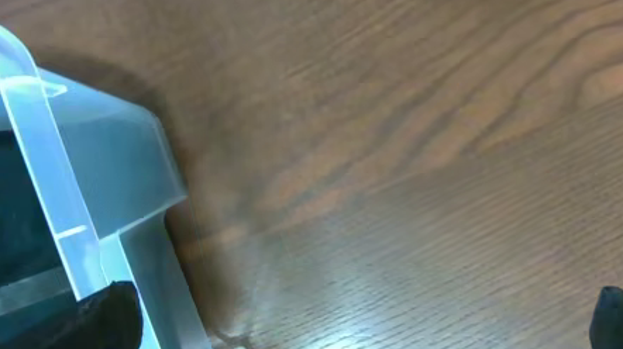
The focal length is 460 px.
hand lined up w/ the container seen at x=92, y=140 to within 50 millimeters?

No.

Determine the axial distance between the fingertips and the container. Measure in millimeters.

100 millimeters.

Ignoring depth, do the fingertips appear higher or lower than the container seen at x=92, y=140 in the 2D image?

Lower.

